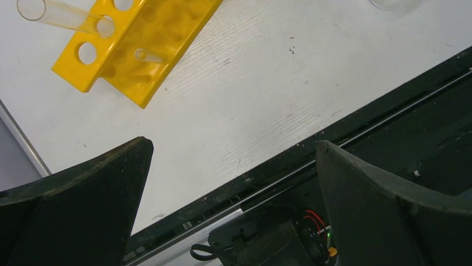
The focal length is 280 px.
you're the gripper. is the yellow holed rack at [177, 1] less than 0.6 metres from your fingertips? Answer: yes
